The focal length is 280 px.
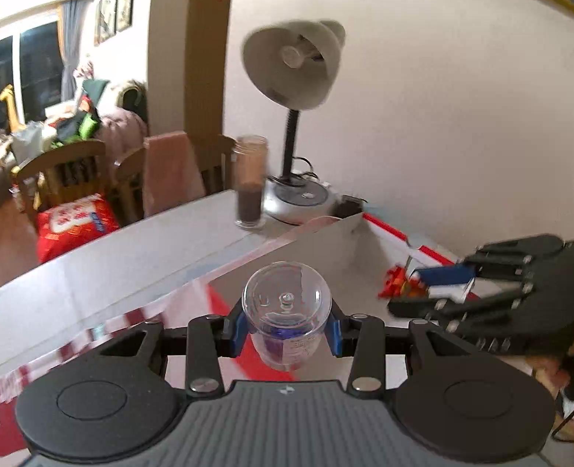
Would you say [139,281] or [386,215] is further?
[386,215]

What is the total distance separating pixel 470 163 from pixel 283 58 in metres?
0.450

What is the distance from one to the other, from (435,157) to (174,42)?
6.062ft

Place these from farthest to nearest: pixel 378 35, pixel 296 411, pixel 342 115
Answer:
pixel 342 115 > pixel 378 35 > pixel 296 411

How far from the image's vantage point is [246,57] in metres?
0.336

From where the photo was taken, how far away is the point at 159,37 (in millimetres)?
1374

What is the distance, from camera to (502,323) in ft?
0.373

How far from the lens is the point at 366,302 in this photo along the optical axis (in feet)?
1.368

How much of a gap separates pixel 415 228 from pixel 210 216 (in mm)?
503

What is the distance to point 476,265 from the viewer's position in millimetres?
188

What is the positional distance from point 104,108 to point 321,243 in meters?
2.034

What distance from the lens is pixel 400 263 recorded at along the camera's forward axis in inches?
15.94

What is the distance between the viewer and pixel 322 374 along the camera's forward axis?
1.012ft

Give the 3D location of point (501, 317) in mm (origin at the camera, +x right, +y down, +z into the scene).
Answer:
(121, 47, 117)

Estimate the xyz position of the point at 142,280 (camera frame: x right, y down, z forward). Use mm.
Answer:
(-237, 76, 408)

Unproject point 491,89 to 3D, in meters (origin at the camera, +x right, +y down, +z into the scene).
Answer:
(0.421, -0.298, 0.395)

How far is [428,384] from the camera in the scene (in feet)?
0.178

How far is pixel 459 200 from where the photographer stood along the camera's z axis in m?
0.553

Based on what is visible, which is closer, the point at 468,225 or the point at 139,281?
the point at 139,281

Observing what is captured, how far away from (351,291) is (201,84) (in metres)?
2.000

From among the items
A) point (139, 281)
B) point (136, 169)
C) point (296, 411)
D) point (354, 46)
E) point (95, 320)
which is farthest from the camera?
point (136, 169)

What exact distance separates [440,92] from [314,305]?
1.956 feet
